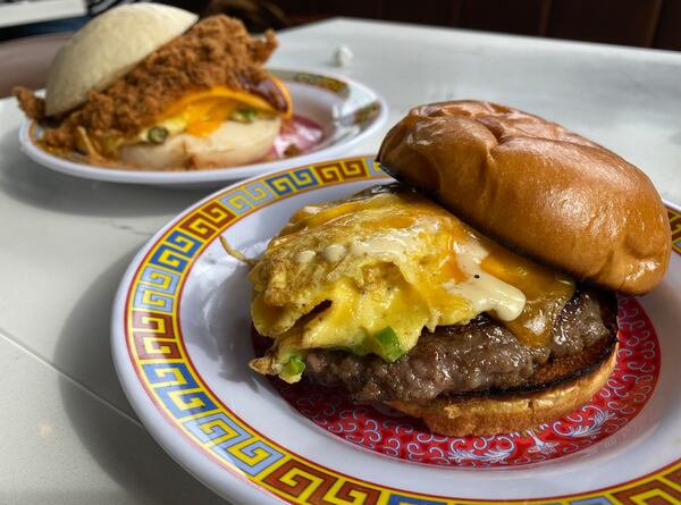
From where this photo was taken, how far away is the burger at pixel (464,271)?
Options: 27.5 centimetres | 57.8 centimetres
27.5 centimetres
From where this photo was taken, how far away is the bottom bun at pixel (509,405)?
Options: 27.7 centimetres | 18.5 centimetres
27.7 centimetres
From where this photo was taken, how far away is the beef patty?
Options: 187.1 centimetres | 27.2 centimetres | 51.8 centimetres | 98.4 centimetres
27.2 centimetres
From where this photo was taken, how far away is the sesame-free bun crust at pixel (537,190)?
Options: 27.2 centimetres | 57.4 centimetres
27.2 centimetres
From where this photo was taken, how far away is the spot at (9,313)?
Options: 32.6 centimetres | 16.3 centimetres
32.6 centimetres
